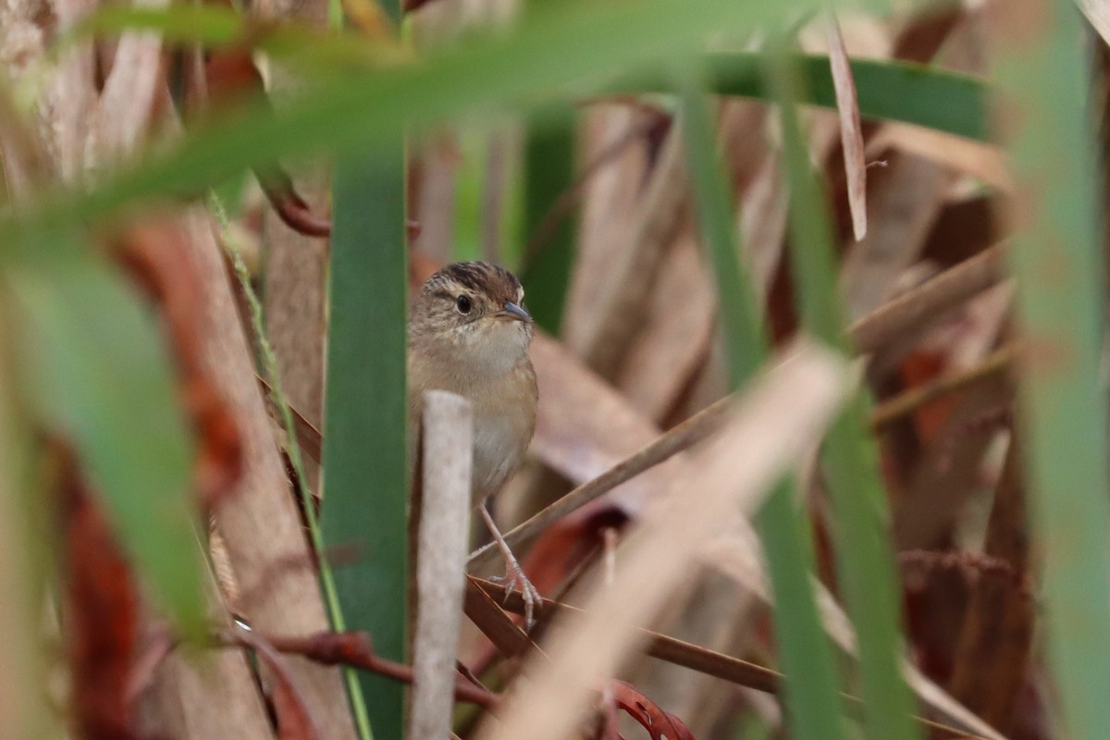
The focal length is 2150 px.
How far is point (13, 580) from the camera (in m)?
0.42
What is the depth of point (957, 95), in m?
0.66
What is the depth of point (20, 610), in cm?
41.9
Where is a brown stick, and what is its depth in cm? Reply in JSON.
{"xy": [354, 658], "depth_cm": 50.8}
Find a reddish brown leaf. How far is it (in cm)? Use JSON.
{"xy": [183, 332], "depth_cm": 43.4}
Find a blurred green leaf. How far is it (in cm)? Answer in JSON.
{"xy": [113, 415], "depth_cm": 39.8}
